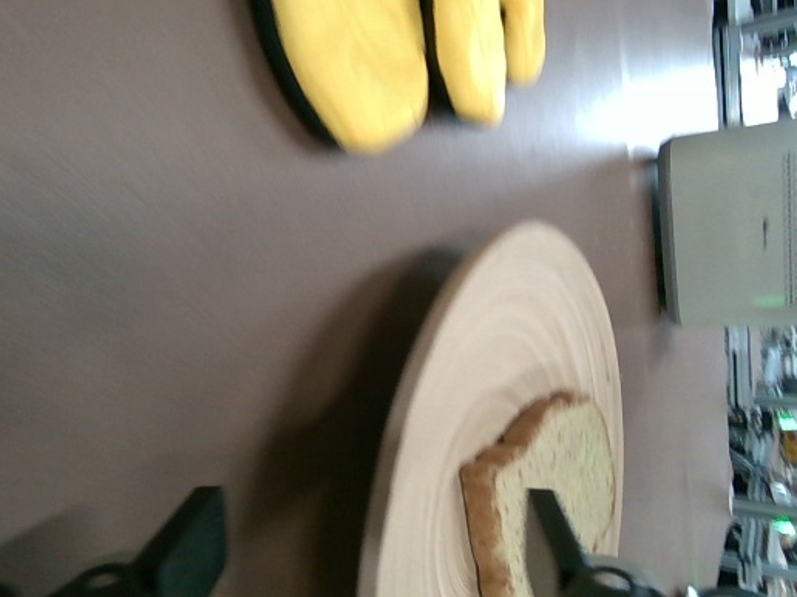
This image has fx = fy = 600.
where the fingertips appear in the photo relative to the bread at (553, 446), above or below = Below.
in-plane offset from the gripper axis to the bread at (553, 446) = Right: 9.2 centimeters, down: 3.5 centimeters.
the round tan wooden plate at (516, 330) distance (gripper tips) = 18.2 centimeters.
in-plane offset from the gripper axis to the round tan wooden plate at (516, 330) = Right: 6.7 centimeters, up: 3.4 centimeters.
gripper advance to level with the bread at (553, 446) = 18.0 centimeters.
